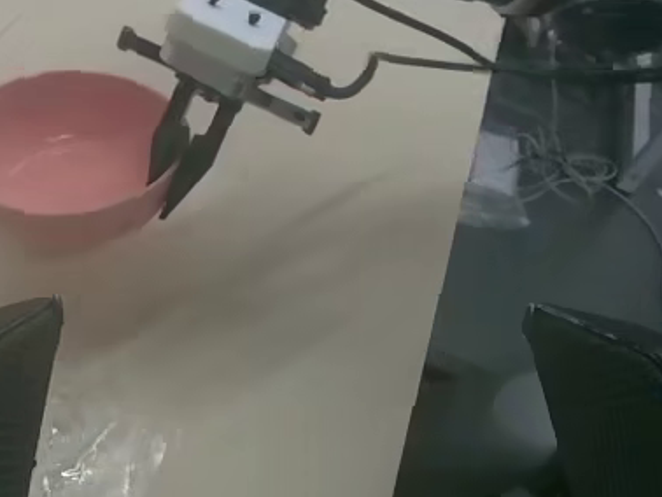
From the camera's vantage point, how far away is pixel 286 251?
0.468 meters

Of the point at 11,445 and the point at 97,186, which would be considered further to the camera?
the point at 97,186

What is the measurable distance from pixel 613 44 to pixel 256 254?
243 mm

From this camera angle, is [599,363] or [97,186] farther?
[97,186]

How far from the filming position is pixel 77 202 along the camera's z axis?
40.8cm

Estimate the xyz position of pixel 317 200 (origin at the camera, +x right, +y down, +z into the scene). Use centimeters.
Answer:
(-1.1, -3.4, 49.9)

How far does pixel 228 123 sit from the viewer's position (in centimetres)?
38.3

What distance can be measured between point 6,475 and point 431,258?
43.3 cm

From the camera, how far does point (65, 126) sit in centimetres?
43.2

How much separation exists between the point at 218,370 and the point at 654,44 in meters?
0.304

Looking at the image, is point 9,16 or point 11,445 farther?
point 9,16

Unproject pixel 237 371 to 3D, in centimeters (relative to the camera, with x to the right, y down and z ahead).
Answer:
(-5.7, 7.4, 40.9)

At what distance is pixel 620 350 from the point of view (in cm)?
8.2

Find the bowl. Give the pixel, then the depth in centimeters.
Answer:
(48,153), 42.5 centimeters

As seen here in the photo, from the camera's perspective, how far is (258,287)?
0.447 meters

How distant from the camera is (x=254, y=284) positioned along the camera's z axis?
0.447m

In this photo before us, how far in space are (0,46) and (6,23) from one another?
0.031 metres

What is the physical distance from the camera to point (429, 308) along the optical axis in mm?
469
